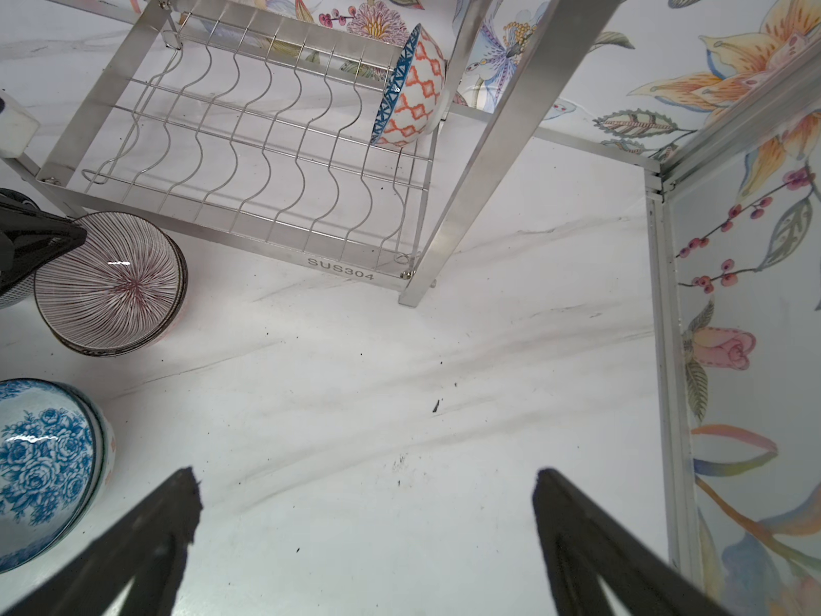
(1) which direction in depth does the blue floral bowl located at (4, 463) travel to get to the dish rack located at (217, 133): farther from the camera or closer to it?
A. farther
B. closer
Solution: A. farther
(2) are my fingertips left of the dish rack located at (217, 133)?
A. Yes
B. No
Solution: B. No
(3) hand left of the blue floral bowl located at (4, 463)?
A. Yes
B. No
Solution: B. No
(4) The dish rack located at (217, 133) doesn't move. Which direction in the frame, up or down, does the blue floral bowl located at (4, 463) have to travel to reach it?
A. up
B. down
Solution: A. up
